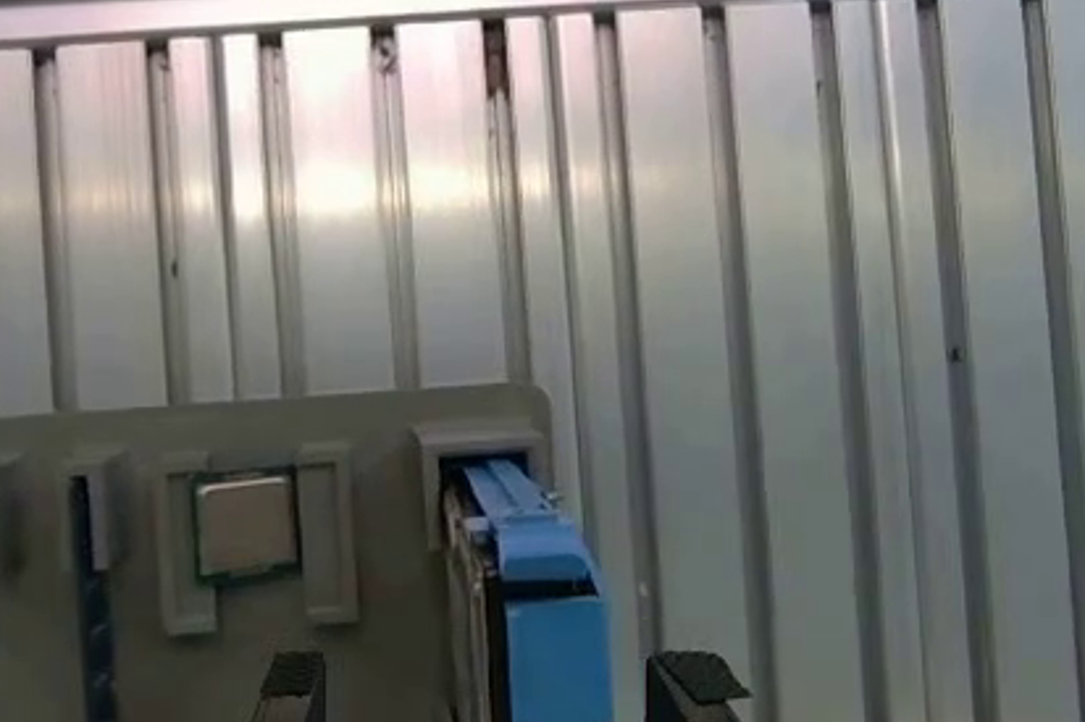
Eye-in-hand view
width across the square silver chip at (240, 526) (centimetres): 3.4
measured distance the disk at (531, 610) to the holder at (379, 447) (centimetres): 15.5
